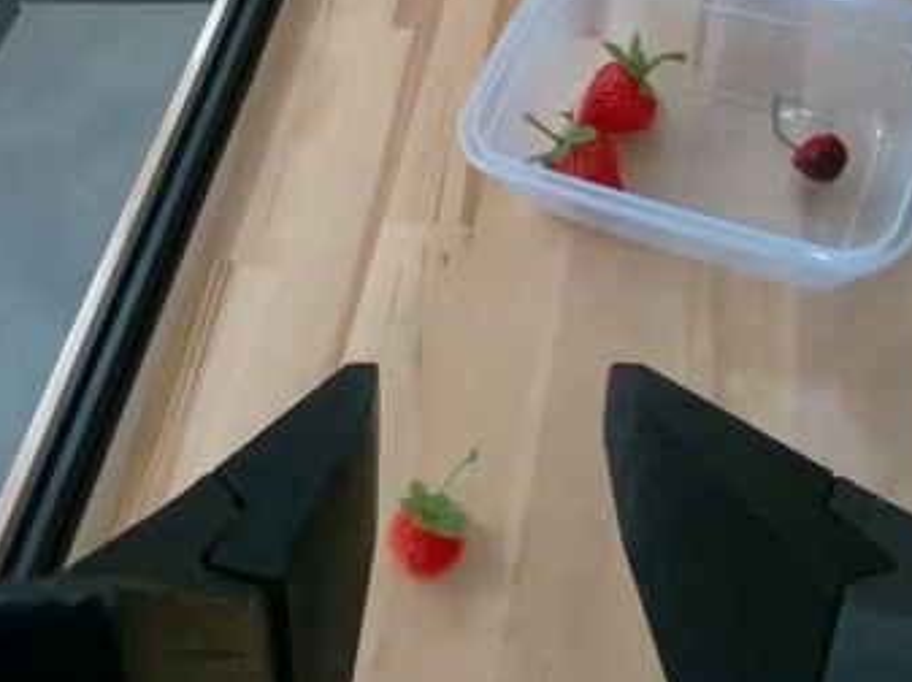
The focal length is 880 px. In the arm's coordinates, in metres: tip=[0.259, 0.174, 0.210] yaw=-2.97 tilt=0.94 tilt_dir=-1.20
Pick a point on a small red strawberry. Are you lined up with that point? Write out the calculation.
Small red strawberry: pixel (426, 531)
Going straight down, the gripper lands at: (635, 657)
Error right in the image ≈ -0.068 m
Error up in the image ≈ 0.042 m
Image right, in the arm's axes = (cos(yaw), sin(yaw)) = (cos(-2.97), sin(-2.97)) = (-0.985, -0.171)
Image up, in the arm's axes = (-sin(yaw), cos(yaw)) = (0.171, -0.985)
Move = error right × image right + error up × image up = -0.068 × (-0.985, -0.171) + 0.042 × (0.171, -0.985) = (0.074, -0.030) m
New position = tip + move = (0.259, 0.174) + (0.074, -0.030) = (0.333, 0.144) m
Length of the move = √(0.074² + (-0.030)²) = 0.080 m
Lined up (within 0.02 m)? 0.080 ≥ 0.02, so no
